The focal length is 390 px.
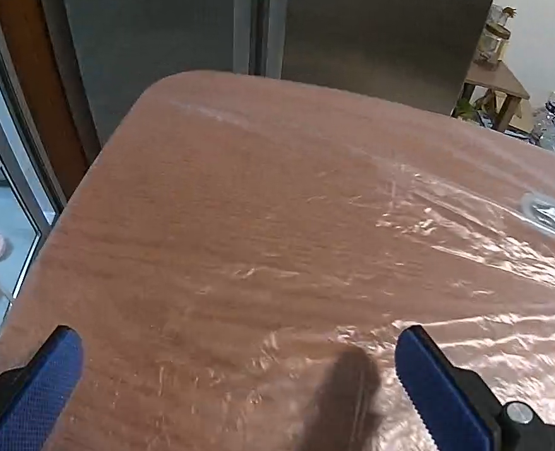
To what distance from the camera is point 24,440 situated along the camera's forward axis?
0.218ft

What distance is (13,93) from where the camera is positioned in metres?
0.740

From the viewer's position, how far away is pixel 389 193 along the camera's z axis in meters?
0.172

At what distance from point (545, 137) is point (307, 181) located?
6.000 feet

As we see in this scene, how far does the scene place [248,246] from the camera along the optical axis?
0.484ft

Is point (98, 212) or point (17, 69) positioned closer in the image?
point (98, 212)

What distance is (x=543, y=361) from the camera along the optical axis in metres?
0.127

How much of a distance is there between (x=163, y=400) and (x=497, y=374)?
0.396ft

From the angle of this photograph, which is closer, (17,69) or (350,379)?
(350,379)

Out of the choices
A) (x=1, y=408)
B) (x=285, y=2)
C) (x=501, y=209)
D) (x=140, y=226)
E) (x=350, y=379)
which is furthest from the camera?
(x=285, y=2)

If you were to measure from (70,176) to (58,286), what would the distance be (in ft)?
3.469

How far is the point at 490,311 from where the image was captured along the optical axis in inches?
5.49

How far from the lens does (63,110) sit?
87.7cm

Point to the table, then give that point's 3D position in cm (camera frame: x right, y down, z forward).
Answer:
[177,194], at (-4.2, -1.3, 15.9)

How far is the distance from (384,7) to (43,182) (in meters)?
0.975

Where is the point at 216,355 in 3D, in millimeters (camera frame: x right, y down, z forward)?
(-19, 42, 120)

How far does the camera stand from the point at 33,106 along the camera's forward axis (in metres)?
0.801

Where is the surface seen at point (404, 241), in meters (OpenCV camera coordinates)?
(0.053, 0.006, 0.156)
